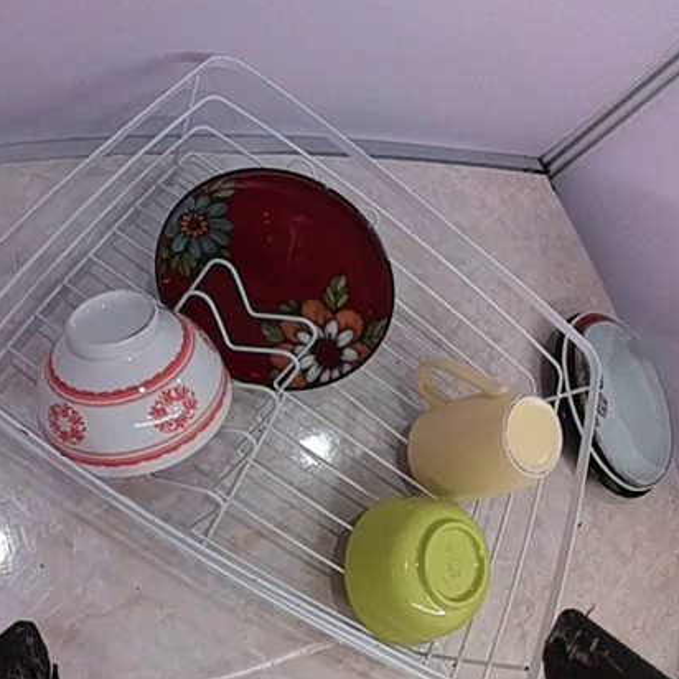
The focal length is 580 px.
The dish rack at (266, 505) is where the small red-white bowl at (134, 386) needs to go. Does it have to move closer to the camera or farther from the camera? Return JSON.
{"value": "farther"}
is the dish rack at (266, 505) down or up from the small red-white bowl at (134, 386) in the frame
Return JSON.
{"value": "down"}
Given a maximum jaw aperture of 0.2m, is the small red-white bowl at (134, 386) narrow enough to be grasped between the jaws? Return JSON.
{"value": true}
